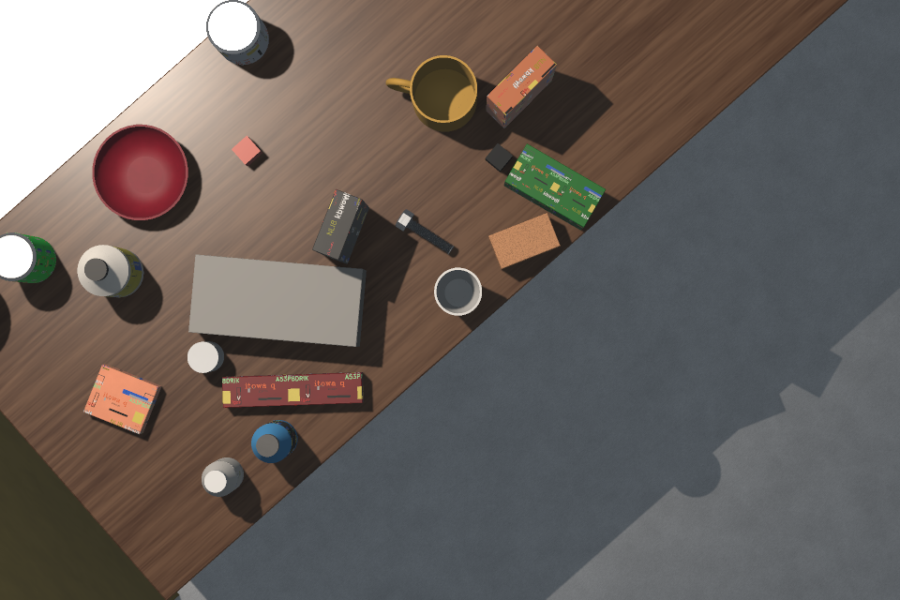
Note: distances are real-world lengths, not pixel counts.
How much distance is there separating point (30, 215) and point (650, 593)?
1435 millimetres

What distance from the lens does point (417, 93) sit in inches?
98.45

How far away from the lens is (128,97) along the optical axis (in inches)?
131.79

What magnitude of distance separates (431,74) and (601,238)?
2.989ft

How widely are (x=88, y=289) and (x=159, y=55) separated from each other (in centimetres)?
105.8

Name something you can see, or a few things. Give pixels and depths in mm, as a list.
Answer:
- box (277, 300): 2422 mm
- bowl (140, 172): 2504 mm

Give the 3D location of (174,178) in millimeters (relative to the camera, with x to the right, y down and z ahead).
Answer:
(-389, -172, 2498)

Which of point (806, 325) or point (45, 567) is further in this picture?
point (806, 325)

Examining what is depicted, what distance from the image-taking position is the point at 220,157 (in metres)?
2.507

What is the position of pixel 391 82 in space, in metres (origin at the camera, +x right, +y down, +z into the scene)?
(-0.080, -0.297, 2.415)

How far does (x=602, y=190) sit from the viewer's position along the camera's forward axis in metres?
2.421

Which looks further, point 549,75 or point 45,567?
point 45,567

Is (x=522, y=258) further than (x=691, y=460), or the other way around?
(x=691, y=460)

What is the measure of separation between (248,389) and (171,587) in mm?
306

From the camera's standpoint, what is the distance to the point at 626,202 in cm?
333.3

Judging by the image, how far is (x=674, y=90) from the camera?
2500 mm

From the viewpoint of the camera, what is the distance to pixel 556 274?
3.333 meters

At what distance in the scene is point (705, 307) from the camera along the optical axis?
10.919ft
